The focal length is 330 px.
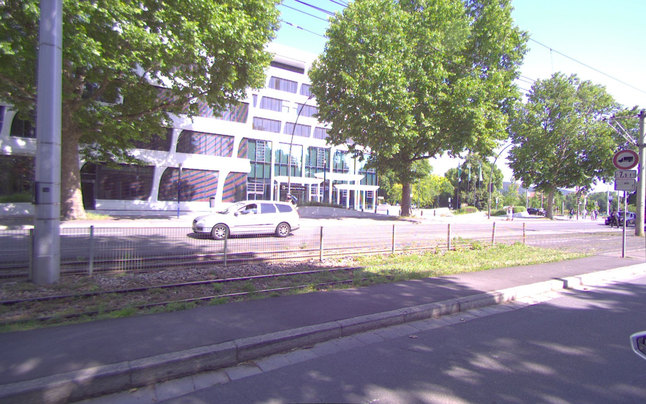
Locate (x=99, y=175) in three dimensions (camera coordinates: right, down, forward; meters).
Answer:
(-19.33, -2.38, 28.36)

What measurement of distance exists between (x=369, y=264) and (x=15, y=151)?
24898mm

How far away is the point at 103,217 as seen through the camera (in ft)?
59.9

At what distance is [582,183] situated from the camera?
45.3 metres

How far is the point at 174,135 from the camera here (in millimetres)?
31001

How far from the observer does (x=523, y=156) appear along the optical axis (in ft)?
144

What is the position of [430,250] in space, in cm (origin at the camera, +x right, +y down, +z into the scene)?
(321, 136, 1012)

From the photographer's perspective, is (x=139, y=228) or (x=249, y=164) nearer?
(x=139, y=228)

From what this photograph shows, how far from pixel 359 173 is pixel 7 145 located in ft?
135

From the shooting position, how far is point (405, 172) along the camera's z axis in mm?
31093

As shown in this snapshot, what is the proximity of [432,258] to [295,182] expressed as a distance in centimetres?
4808

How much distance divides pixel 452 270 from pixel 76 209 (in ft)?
64.6

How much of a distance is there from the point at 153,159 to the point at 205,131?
18.1 ft

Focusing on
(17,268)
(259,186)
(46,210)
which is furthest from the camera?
(259,186)

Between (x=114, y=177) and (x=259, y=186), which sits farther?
(x=259, y=186)

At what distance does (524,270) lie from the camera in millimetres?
7365

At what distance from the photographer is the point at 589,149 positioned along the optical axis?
39531 mm

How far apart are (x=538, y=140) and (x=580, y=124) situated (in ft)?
17.9

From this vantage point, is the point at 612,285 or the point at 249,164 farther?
the point at 249,164

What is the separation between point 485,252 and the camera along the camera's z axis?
10221mm

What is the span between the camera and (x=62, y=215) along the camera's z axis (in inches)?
689

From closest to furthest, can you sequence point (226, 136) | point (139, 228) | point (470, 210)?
point (139, 228) → point (226, 136) → point (470, 210)

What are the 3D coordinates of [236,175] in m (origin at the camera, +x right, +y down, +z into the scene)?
(-9.32, -2.88, 34.63)
